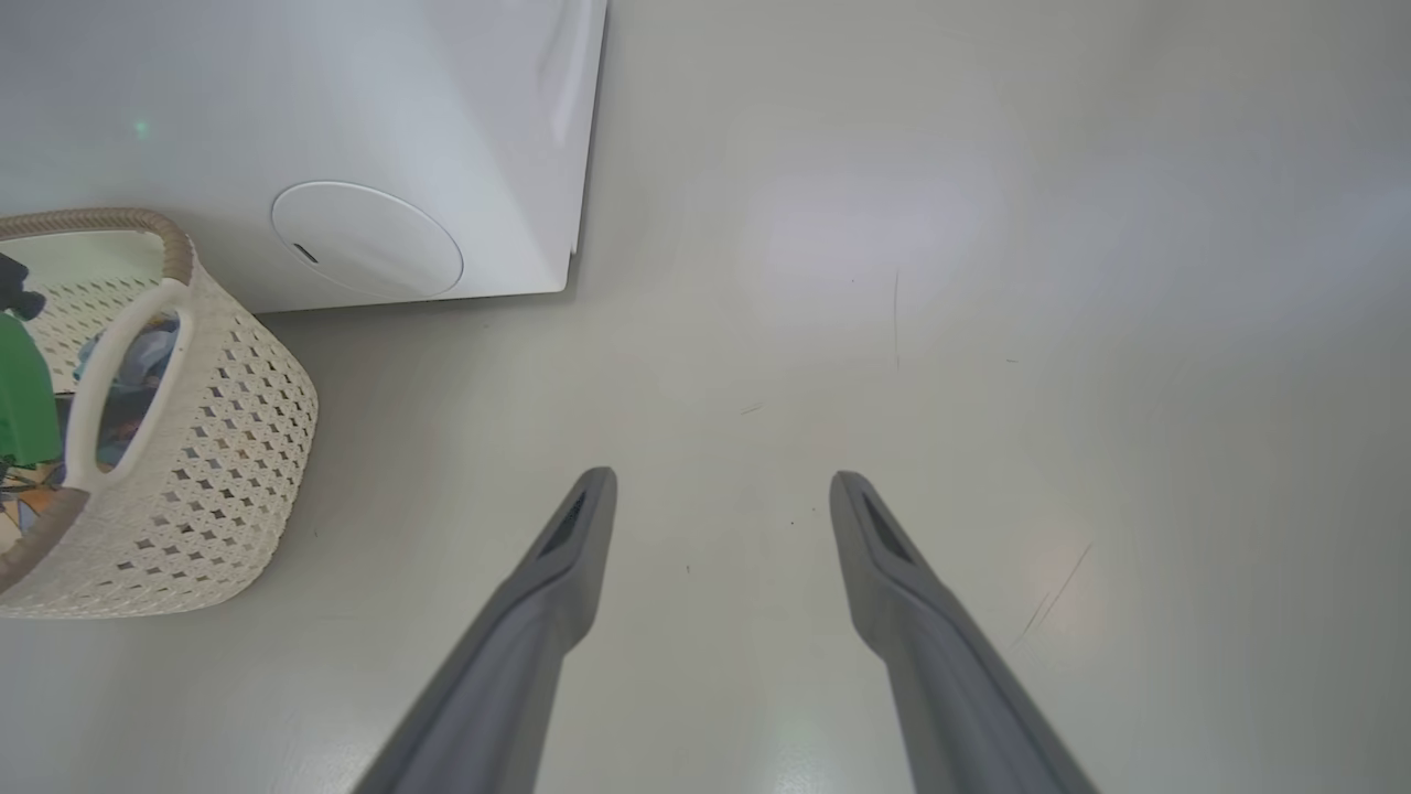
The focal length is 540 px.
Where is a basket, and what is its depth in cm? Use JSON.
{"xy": [149, 542], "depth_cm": 24.8}
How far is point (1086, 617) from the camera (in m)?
0.270
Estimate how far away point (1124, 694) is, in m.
0.253
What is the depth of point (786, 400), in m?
0.339
